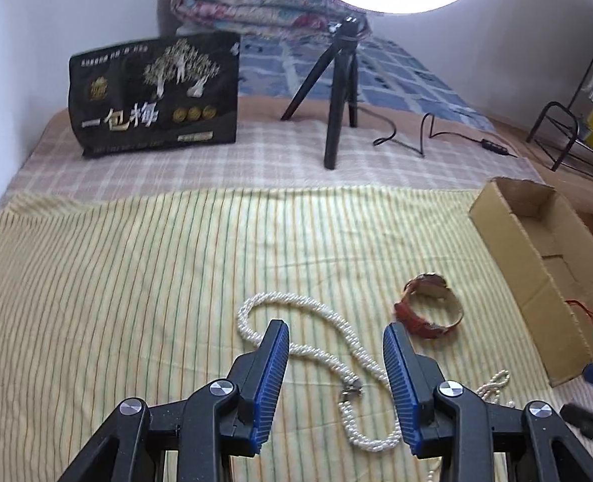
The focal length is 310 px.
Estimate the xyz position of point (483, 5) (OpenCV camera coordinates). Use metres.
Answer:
(0.962, -1.325, 1.088)

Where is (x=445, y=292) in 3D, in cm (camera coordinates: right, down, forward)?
(13.6, 4.8, 25.8)

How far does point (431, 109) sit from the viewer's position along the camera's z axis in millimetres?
647

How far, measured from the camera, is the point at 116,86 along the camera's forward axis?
0.31m

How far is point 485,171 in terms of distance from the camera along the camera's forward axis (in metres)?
0.46

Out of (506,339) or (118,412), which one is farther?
(506,339)

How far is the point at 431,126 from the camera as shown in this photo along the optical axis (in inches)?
21.15

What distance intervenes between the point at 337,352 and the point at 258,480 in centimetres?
11.6

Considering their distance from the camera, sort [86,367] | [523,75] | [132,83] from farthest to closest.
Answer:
1. [523,75]
2. [132,83]
3. [86,367]

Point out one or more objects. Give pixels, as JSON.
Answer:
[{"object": "looped white pearl necklace", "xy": [333, 362]}]

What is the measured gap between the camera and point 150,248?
26.9cm

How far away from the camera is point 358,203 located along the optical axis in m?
0.34

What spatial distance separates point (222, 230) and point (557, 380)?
37.3 cm

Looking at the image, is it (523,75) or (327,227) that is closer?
(327,227)

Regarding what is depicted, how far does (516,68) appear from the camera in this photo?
53.30 inches

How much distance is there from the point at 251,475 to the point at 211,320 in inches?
4.78

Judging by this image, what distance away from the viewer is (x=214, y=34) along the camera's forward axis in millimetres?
305

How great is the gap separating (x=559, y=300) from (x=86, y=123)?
575 mm
